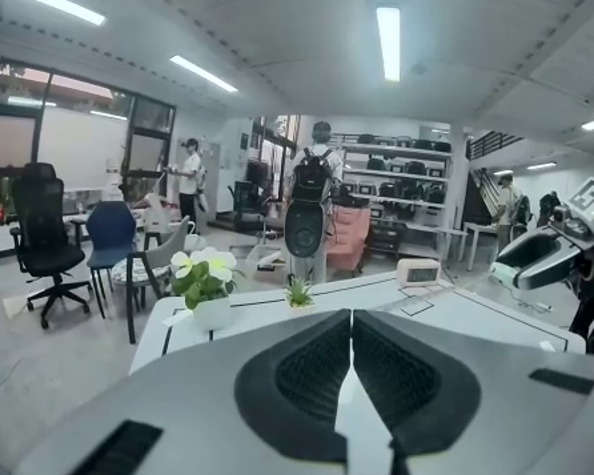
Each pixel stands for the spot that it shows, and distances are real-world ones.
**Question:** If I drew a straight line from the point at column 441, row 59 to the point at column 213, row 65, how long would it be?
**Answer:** 3.23 m

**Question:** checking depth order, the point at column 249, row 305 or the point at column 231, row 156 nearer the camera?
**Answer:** The point at column 249, row 305

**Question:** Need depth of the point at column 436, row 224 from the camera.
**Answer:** 2.88 m

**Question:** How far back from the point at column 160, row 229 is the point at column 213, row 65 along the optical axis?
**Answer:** 0.84 m

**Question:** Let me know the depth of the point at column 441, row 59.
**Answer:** 1.45 m

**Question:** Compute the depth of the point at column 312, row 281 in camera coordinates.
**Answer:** 2.05 m

